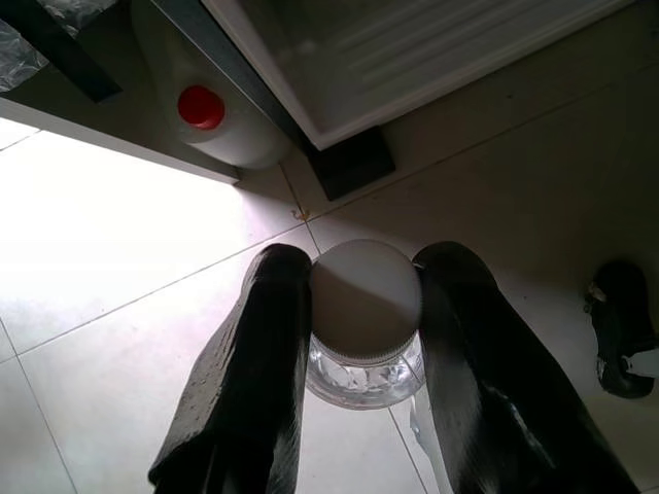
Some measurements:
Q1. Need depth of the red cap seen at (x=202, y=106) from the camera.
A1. 16.4 inches

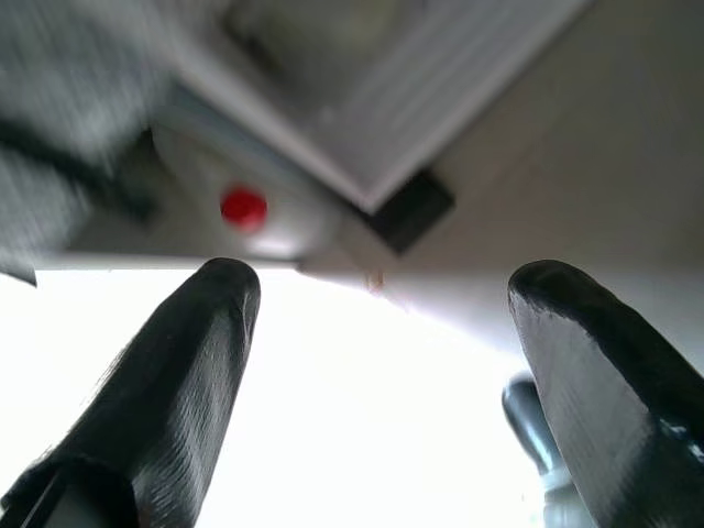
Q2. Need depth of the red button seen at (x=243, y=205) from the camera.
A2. 16.9 inches

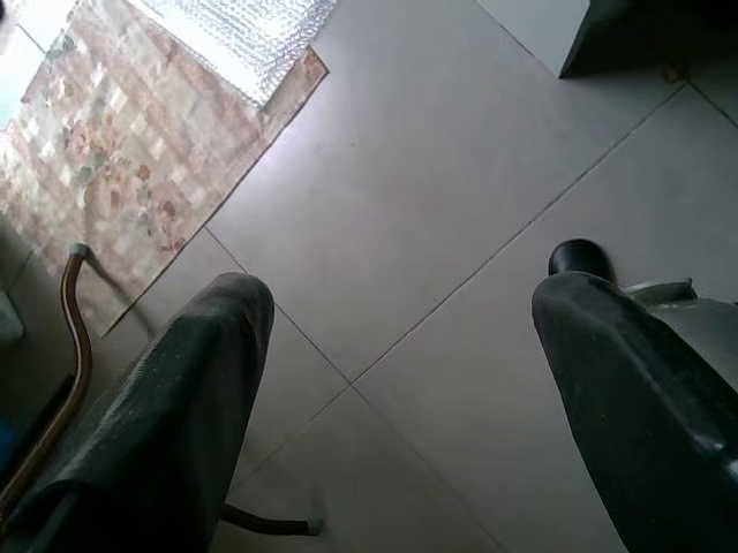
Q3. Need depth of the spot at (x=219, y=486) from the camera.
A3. 2.9 inches

